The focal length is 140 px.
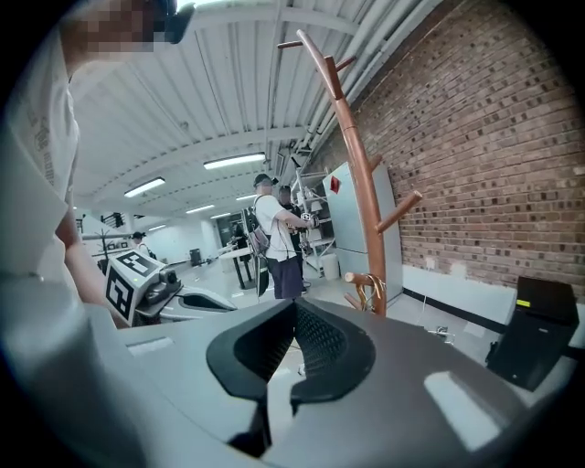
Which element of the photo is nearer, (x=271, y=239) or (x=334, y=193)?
(x=271, y=239)

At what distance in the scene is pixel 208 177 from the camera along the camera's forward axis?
3.396m

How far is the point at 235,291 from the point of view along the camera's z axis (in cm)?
248.0

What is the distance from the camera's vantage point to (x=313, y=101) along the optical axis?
5.470 feet

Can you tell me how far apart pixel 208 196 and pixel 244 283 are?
3.448 meters

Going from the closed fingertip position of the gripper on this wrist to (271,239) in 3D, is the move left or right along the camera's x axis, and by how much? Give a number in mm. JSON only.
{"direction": "left", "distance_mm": 197}

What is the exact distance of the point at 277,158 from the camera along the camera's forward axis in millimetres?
2980

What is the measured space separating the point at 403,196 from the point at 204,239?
548.7 centimetres

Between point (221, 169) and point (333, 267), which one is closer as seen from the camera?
point (333, 267)

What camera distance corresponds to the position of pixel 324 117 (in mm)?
1682

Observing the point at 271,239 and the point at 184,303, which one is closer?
the point at 184,303

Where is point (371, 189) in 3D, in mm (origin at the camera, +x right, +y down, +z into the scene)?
(136, -69, 221)

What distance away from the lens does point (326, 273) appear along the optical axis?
2.253 meters

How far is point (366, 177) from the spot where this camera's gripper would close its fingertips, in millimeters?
227

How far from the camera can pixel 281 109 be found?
1759 millimetres

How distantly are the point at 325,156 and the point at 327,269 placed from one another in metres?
2.108

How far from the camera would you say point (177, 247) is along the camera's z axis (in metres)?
4.169

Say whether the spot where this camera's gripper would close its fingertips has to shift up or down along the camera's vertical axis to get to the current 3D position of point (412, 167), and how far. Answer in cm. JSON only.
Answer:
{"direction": "up", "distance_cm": 62.6}

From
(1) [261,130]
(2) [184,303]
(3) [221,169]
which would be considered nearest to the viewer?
(2) [184,303]

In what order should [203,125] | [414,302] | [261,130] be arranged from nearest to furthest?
[414,302] → [203,125] → [261,130]

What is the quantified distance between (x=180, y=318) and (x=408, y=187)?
1.681 m

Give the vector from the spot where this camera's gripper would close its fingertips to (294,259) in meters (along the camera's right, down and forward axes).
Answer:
(0.006, 0.231, 1.162)

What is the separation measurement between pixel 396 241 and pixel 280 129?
8.435 ft

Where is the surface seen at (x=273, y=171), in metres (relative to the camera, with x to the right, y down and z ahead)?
(-0.668, -1.819, 4.154)

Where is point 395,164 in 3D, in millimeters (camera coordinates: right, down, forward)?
(1047, -665, 1175)

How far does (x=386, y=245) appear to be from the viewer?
1.218 meters

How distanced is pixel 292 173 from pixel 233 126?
2.392 metres
